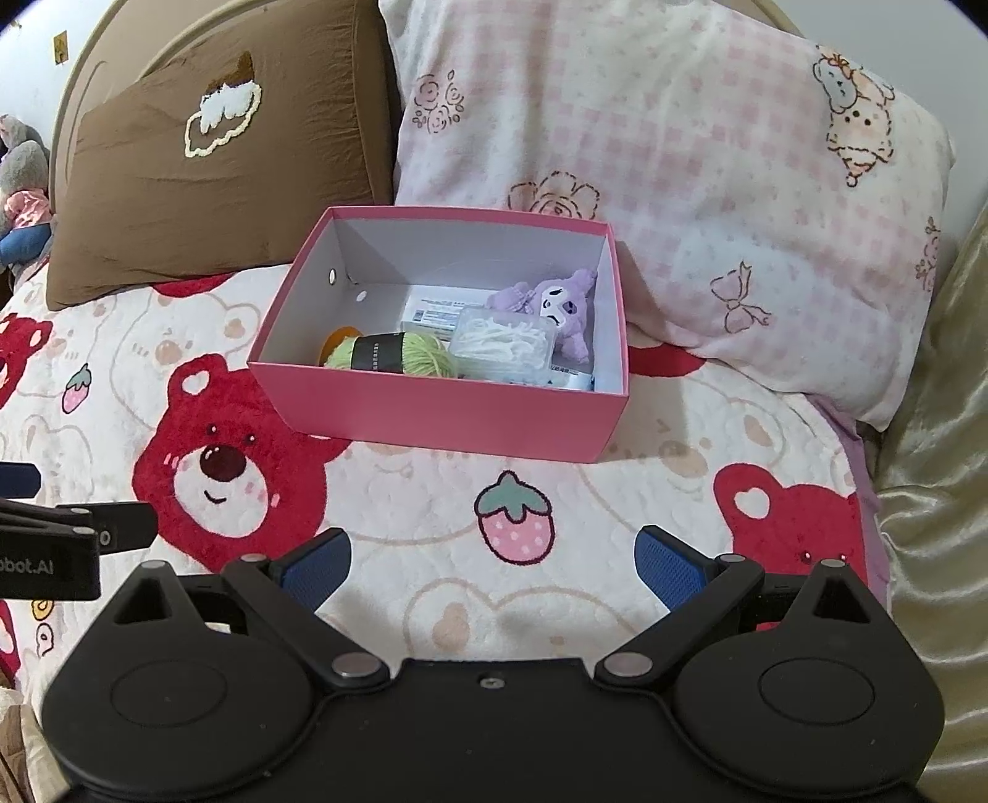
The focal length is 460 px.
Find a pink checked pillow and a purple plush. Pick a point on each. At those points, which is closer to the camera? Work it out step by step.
Pink checked pillow: at (679, 154), depth ≈ 35.6 cm
Purple plush: at (559, 300), depth ≈ 44.1 cm
Compare the depths: 35.6 < 44.1
Closer: pink checked pillow
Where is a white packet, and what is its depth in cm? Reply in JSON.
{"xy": [435, 305], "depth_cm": 46.1}
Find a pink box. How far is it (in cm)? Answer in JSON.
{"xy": [445, 410], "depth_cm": 34.5}
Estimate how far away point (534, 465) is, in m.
0.398
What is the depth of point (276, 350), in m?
0.360
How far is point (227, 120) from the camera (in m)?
0.394
